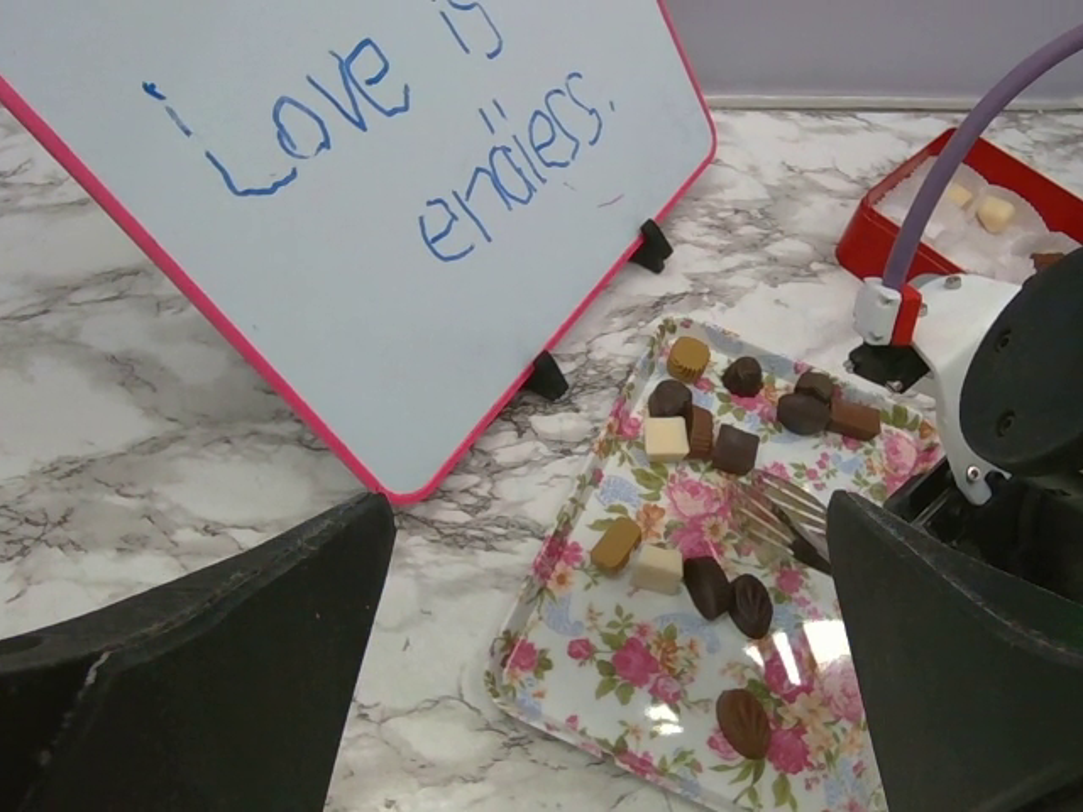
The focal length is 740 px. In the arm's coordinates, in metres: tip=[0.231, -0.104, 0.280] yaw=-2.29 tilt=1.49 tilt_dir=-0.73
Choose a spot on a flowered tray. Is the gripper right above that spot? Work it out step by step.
Flowered tray: at (613, 667)
Where the gripper would land: (535, 763)
Offset right in the picture ≈ 0.038 m
Offset up in the picture ≈ 0.048 m
Picture right, in the arm's axes = (cos(yaw), sin(yaw)) = (cos(-2.29), sin(-2.29)) = (-0.659, -0.752)
Picture up, in the arm's axes = (-sin(yaw), cos(yaw)) = (0.752, -0.659)
Move = offset right × picture right + offset up × picture up = 0.038 × (-0.659, -0.752) + 0.048 × (0.752, -0.659) = (0.011, -0.060) m
Target = tip + move = (0.231, -0.104) + (0.011, -0.060) = (0.242, -0.164) m
Distance to move = √(0.011² + (-0.060)²) = 0.061 m
Lined up (within 0.02 m)? 0.061 ≥ 0.02, so no
